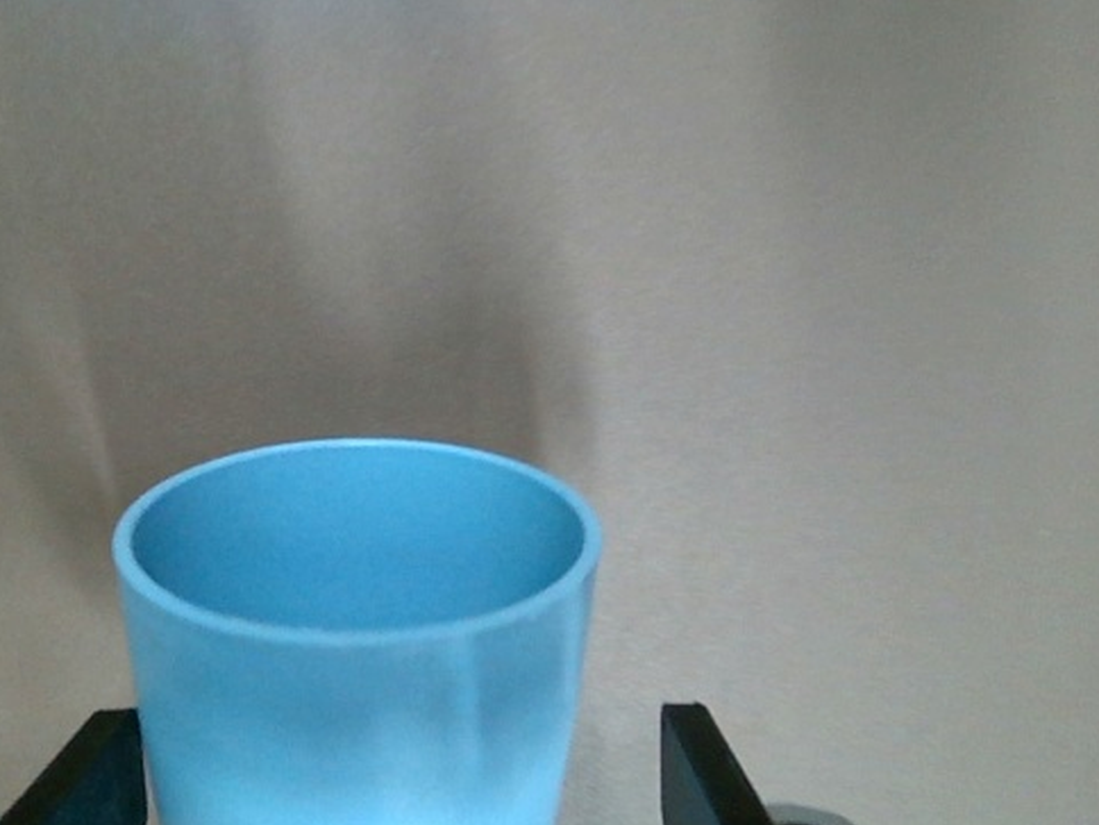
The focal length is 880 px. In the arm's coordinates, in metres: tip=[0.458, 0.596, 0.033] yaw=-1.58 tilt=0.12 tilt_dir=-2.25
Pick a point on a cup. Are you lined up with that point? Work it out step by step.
Cup: pixel (355, 728)
Where the gripper would land: (404, 721)
Gap right in the picture ≈ -0.007 m
Gap up in the picture ≈ 0.025 m
Picture right, in the arm's axes = (cos(yaw), sin(yaw)) = (cos(-1.58), sin(-1.58)) = (-0.009, -1.000)
Picture up, in the arm's axes = (-sin(yaw), cos(yaw)) = (1.000, -0.009)
Move = gap right · picture right + gap up · picture up = -0.007 · (-0.009, -1.000) + 0.025 · (1.000, -0.009) = (0.025, 0.007) m
Target = tip + move = (0.458, 0.596) + (0.025, 0.007) = (0.483, 0.603) m
Length of the move = √(0.025² + 0.007²) = 0.026 m
Lined up (within 0.02 m)? 0.026 ≥ 0.02, so no
